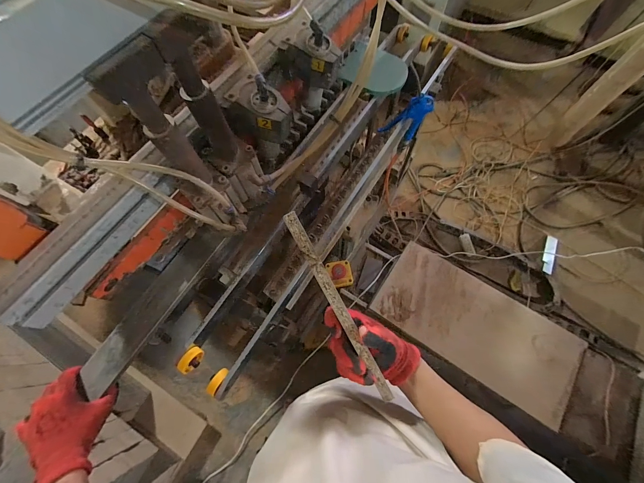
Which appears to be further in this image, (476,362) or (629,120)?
(629,120)

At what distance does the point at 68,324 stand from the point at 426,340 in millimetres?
1649

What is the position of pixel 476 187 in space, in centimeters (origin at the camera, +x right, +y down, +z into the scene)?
(90.5, -31.8, 163.2)

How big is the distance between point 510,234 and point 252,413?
1.620 m

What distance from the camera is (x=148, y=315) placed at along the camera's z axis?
512mm

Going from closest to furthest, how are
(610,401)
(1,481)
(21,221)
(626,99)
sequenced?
(21,221)
(1,481)
(610,401)
(626,99)

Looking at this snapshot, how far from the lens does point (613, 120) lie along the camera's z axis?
1.484 m

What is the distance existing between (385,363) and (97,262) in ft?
1.449

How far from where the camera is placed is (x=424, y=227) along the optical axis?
157.0 cm

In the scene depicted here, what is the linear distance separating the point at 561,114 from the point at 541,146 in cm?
18.7

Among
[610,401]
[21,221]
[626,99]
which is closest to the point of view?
[21,221]

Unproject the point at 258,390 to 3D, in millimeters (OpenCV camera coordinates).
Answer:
(-301, 705, 1310)

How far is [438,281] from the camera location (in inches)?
46.77

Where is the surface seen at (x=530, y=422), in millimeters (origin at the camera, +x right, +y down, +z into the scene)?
(765, 666, 1019)

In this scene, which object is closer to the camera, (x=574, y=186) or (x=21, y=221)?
(x=21, y=221)

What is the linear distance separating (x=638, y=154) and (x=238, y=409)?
2492 mm

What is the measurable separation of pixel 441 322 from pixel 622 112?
153.4 centimetres

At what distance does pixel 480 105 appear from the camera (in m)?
1.809

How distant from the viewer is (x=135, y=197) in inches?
15.49

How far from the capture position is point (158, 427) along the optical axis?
120.9cm

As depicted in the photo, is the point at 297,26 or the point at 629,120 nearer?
the point at 297,26

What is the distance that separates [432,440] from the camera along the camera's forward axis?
0.392m

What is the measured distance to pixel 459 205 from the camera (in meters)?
1.615
